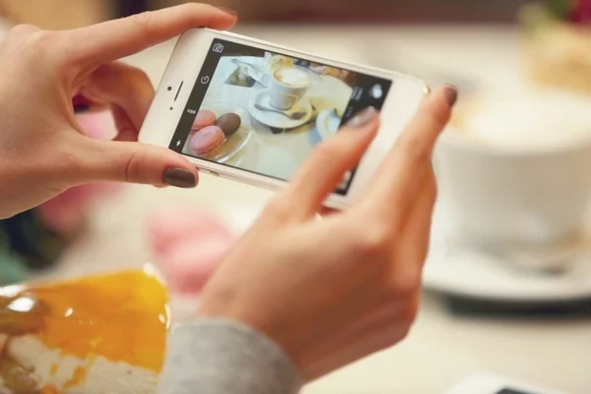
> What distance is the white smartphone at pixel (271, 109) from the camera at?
Estimated at 20 in.
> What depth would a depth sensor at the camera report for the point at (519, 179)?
It's roughly 26 in from the lens.
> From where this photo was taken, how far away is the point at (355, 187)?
18 in.
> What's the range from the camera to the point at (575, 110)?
Depth: 27 in.
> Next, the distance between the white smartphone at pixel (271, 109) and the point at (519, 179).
Looks like 8 in.
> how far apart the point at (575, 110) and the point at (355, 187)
About 10 in apart.
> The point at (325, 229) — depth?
Looks like 16 in.
